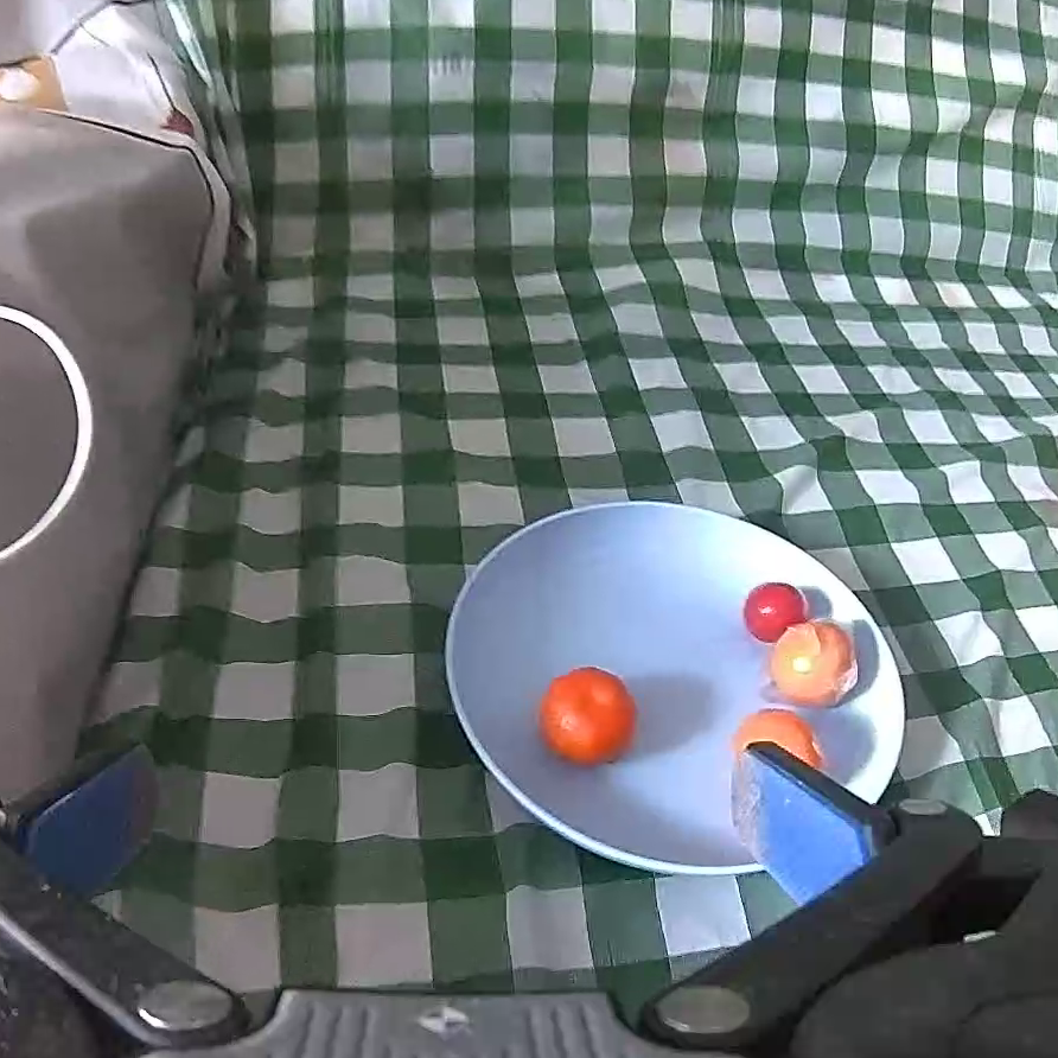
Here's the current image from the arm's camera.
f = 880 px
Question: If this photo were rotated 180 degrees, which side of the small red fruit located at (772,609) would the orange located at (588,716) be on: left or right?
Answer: right

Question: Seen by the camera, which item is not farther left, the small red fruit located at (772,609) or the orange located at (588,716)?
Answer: the small red fruit

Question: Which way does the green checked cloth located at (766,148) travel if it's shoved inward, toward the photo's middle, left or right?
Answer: left

